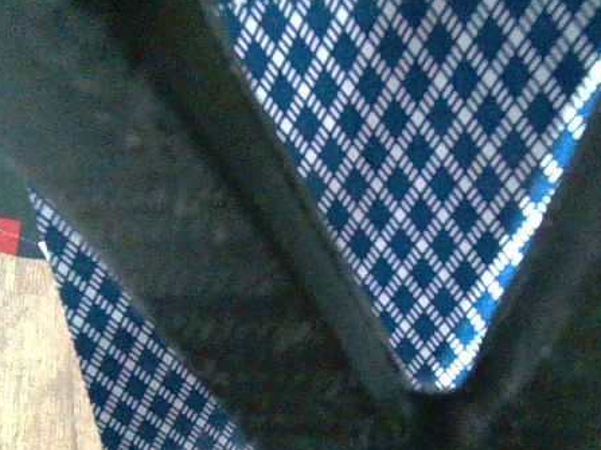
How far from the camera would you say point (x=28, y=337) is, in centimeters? 26.9 centimeters
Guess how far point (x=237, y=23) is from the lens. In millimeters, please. 45 millimeters
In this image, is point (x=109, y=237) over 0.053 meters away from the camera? No
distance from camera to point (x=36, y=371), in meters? 0.270 meters
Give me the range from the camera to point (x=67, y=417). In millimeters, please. 266 millimeters
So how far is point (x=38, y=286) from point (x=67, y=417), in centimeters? 6.7 centimeters
